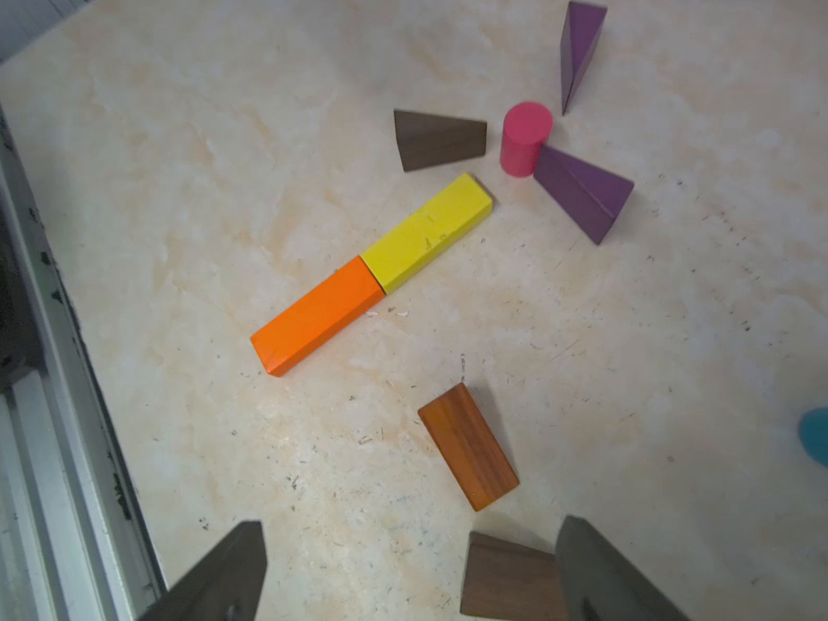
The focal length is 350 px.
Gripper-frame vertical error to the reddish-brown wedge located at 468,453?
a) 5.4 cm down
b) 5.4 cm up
a
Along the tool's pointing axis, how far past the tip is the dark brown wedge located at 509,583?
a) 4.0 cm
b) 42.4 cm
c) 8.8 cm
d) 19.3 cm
a
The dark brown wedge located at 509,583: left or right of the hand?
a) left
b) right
b
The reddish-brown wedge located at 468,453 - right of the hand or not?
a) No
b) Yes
b
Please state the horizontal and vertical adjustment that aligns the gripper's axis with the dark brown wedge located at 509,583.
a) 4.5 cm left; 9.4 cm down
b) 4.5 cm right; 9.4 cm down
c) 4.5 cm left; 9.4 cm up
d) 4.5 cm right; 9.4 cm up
b
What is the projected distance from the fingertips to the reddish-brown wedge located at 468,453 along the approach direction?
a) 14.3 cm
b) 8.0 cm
b
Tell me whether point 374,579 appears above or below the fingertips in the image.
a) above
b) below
b
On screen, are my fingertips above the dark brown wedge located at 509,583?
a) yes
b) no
a
